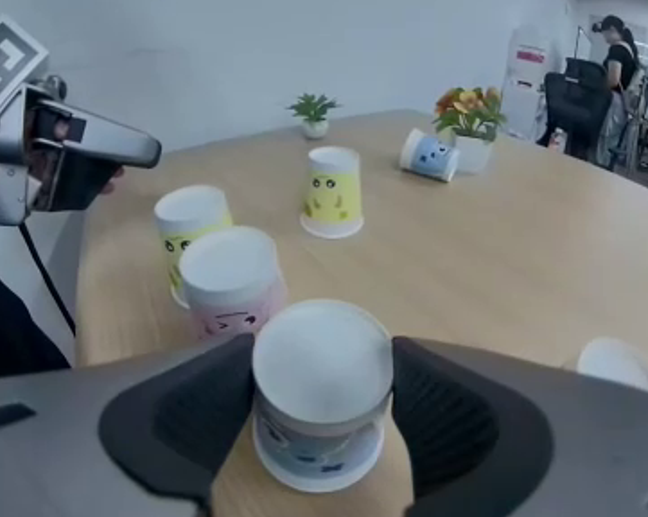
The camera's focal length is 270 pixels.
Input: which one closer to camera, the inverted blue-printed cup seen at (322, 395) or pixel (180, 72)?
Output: The inverted blue-printed cup seen at (322, 395) is in front.
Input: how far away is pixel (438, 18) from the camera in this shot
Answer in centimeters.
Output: The camera is 81.7 cm from pixel (438, 18).
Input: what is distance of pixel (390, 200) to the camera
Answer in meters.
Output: Its depth is about 0.360 m.
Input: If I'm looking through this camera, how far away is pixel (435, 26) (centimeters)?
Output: Around 82.9 cm.
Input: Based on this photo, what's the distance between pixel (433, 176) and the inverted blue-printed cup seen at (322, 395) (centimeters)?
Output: roughly 40.6 cm
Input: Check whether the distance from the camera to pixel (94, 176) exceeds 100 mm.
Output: Yes
